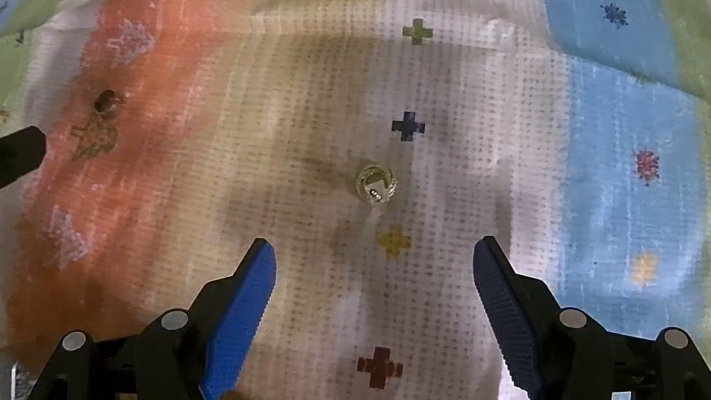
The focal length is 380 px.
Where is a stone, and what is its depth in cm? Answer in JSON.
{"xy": [376, 183], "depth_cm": 17.5}
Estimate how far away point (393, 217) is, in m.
0.169
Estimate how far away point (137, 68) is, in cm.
19.9
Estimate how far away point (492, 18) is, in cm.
19.5
